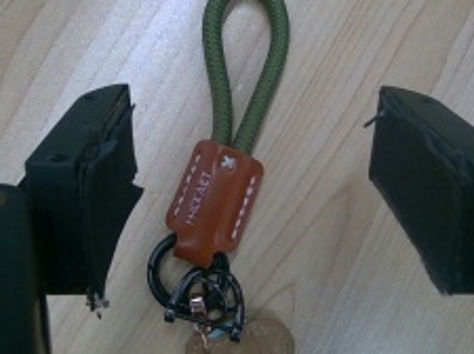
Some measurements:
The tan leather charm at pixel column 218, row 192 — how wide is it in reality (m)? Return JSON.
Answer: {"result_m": 0.025}
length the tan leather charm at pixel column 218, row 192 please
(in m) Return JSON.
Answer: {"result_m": 0.039}
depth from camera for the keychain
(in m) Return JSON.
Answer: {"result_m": 0.151}
